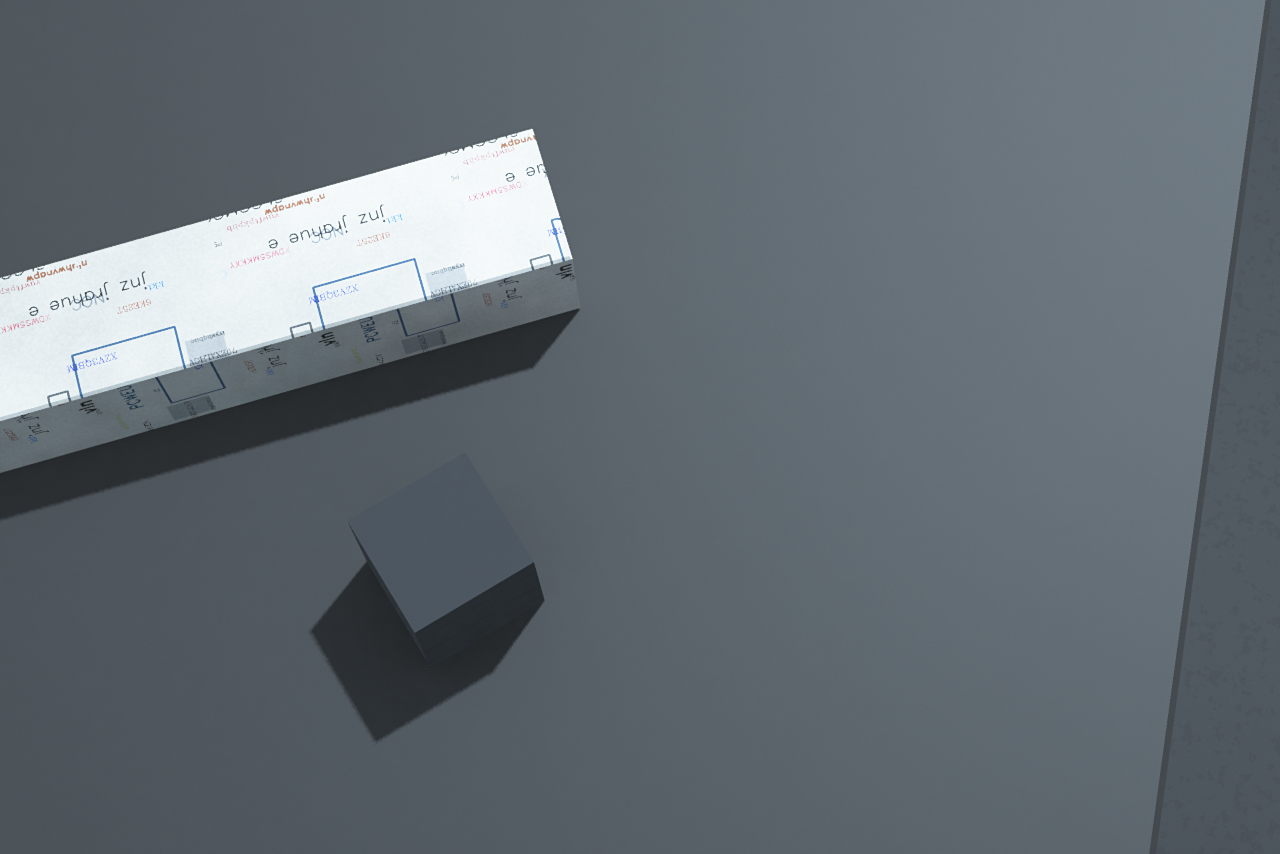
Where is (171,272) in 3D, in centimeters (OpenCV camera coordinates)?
(-13.0, -4.3, 72.1)

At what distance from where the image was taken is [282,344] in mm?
715

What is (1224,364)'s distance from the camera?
59.51 inches

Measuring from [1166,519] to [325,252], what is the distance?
245 mm

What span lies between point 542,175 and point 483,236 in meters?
0.02

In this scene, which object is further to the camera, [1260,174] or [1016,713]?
[1260,174]

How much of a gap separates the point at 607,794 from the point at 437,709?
53mm

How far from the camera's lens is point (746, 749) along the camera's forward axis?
705 mm

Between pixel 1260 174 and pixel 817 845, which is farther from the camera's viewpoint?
pixel 1260 174

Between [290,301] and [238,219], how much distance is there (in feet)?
0.10

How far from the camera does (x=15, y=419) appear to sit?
0.71 metres

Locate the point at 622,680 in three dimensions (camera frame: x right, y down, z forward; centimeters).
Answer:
(-0.5, 7.0, 71.3)

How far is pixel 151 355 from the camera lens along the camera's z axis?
2.339 feet

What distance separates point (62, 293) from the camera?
0.72 metres

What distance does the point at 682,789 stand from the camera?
702mm

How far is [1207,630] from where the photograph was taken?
1.46 metres

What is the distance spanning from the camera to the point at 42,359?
71.4 cm

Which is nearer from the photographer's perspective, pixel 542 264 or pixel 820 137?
pixel 542 264

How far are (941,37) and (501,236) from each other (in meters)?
0.15

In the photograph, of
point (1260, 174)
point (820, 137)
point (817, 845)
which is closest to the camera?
point (817, 845)

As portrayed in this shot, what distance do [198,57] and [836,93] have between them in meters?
0.19

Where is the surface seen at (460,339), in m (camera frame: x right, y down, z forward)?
(-0.052, -0.025, 0.747)

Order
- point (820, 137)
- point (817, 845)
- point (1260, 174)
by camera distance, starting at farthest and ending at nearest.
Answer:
point (1260, 174) > point (820, 137) > point (817, 845)
